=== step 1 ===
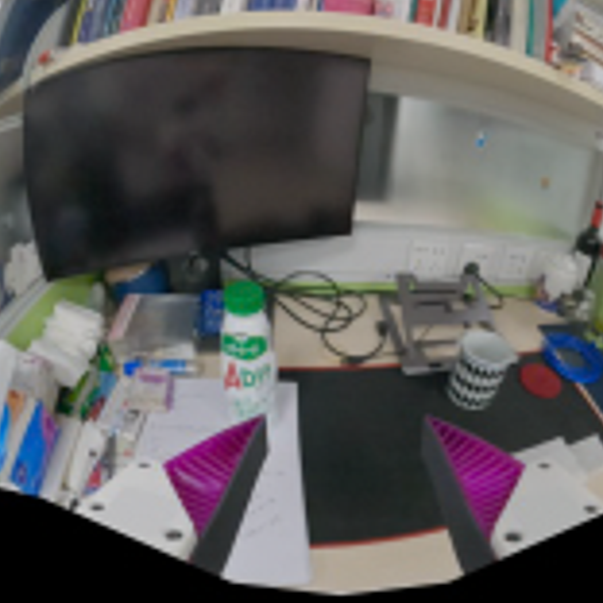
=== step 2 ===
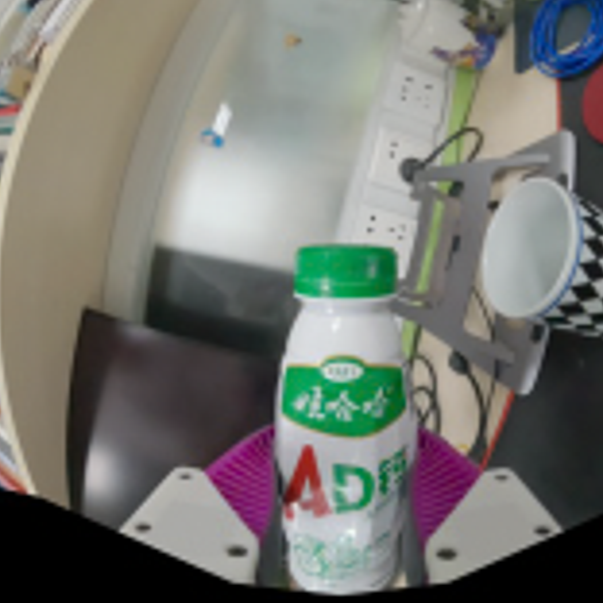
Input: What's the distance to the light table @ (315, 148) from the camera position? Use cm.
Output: 44.7
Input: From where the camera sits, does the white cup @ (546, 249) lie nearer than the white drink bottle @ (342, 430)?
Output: No
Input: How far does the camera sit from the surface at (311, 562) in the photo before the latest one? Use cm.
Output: 27.4
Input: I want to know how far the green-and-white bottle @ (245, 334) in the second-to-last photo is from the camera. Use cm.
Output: 35.6
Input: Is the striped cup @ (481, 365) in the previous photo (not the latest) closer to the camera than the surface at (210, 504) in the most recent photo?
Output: No
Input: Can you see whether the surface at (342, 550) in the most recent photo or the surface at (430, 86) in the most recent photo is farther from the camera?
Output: surface at (430, 86) in the most recent photo
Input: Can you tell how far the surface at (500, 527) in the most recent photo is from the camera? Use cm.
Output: 5.9
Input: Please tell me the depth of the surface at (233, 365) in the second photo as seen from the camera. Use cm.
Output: 41.0
